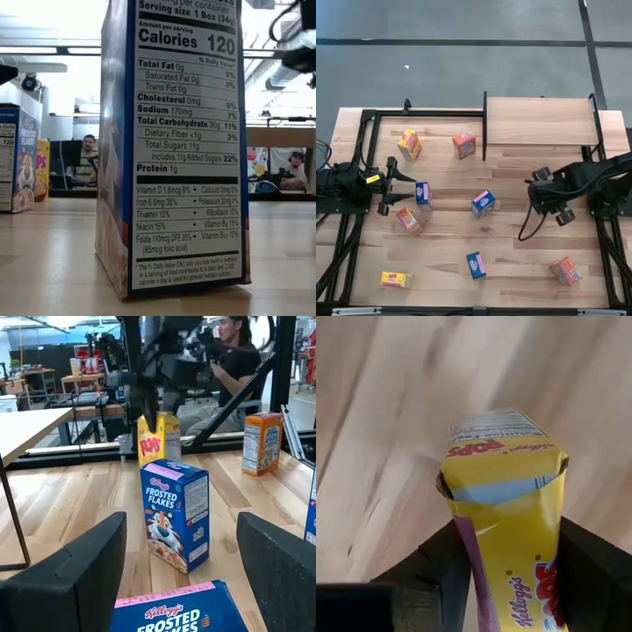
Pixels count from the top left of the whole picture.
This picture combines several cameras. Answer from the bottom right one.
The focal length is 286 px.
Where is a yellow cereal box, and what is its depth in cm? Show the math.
Pixel: (506, 518)
Edge pixels: (454, 520), (560, 520)
Span in the image = 560 - 454 = 106 px
Real span: about 2.8 cm
Depth = focal length * real span / span in the image = 286 * 2.8 / 106 = 7.6 cm
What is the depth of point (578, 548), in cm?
7.4
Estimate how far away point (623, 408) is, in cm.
23.1
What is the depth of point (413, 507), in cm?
22.6
